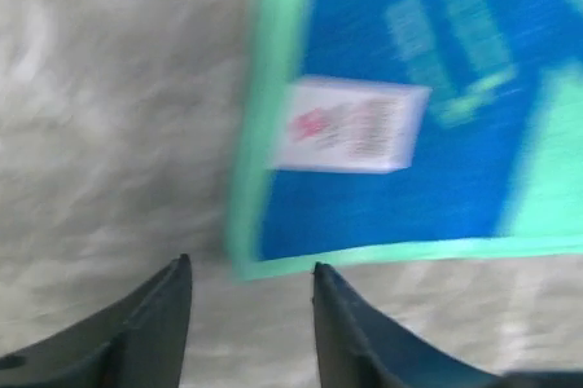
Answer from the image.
depth reading for the towel at (470, 78):
0.19 m.
the white tag at (343, 124) grasp width:
0.03 m.
the white tag at (343, 124) depth estimate:
0.18 m.
